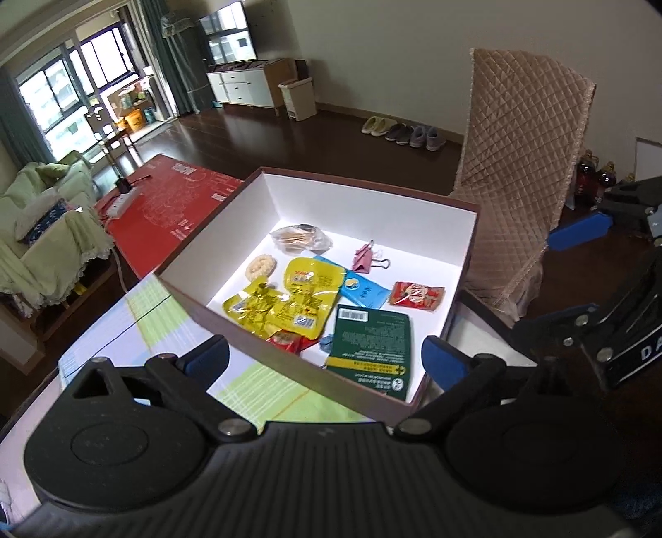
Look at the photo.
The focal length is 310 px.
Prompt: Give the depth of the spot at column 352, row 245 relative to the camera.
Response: Approximately 19.1 inches.

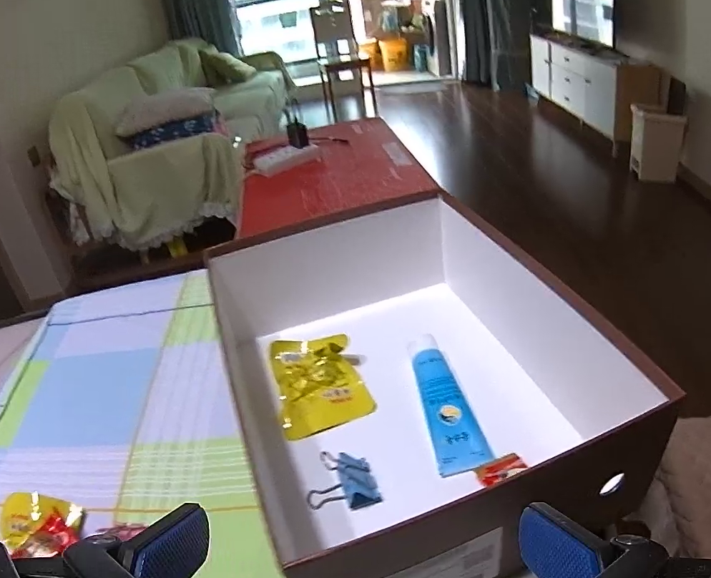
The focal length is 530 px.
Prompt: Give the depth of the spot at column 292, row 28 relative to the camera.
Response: Approximately 187.7 inches.

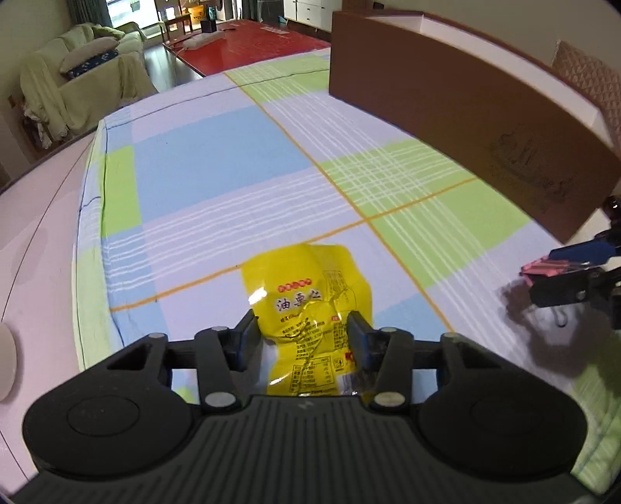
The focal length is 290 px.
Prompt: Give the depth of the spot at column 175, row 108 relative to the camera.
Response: Approximately 13.5 inches.

